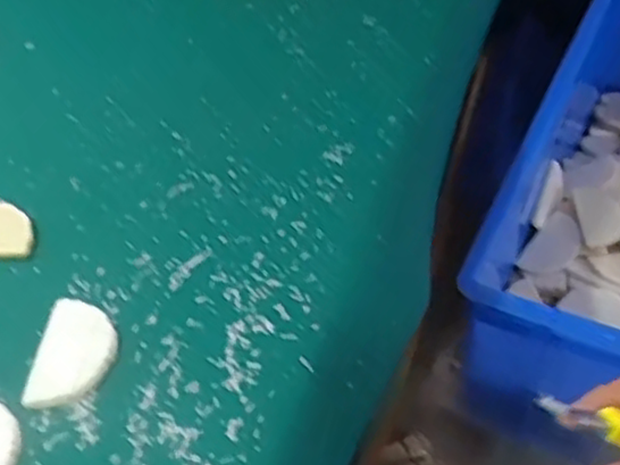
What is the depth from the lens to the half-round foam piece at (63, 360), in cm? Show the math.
Edge pixels: (80, 300), (39, 409)
True span across the line of sight ≈ 6.8 cm
Span in the image = √((80 − 39)² + (409 − 300)²) = 116 px
Focal length ≈ 770 px
Depth = focal length × true span ÷ span in the image = 770 × 6.8 ÷ 116 = 45.1 cm
